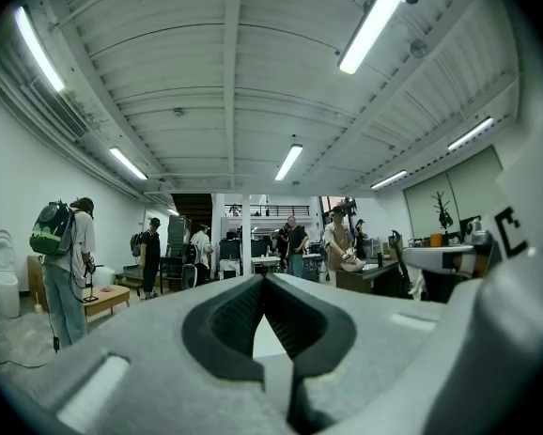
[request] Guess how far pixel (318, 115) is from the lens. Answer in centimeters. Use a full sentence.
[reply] Along the camera's viewing axis, pixel (318, 115) is 168.9 cm out.
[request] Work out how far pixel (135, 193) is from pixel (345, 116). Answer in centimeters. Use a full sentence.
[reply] The distance from pixel (135, 193) to pixel (345, 116) is 504.8 cm.
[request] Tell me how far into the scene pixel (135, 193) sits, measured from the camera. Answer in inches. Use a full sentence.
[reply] Relative to the camera, pixel (135, 193) sits at a depth of 114.5 in.
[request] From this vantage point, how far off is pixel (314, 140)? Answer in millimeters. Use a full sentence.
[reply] The distance from the camera to pixel (314, 140) is 2234 mm.
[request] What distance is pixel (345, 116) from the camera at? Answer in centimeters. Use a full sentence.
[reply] The range from the camera to pixel (345, 116) is 167.5 cm.
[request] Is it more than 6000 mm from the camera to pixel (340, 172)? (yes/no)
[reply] no
